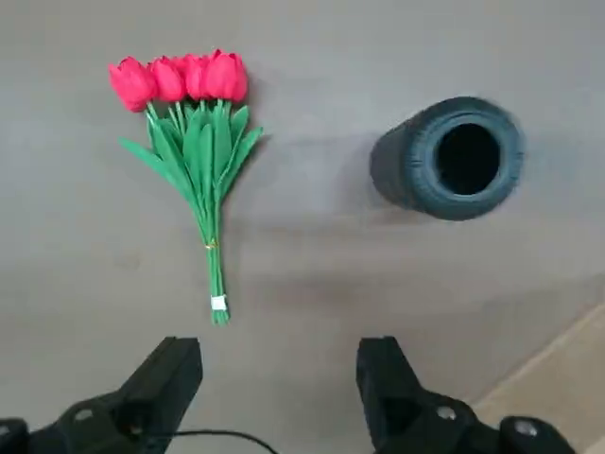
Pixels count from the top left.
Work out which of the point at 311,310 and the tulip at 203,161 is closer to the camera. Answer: tulip at 203,161
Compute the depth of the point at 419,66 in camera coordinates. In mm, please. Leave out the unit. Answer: 444
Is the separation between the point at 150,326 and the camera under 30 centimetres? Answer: no
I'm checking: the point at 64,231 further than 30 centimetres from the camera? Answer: yes
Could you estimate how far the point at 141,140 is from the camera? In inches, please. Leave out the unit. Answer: 18.4
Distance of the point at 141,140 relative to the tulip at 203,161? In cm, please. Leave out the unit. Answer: 12.2
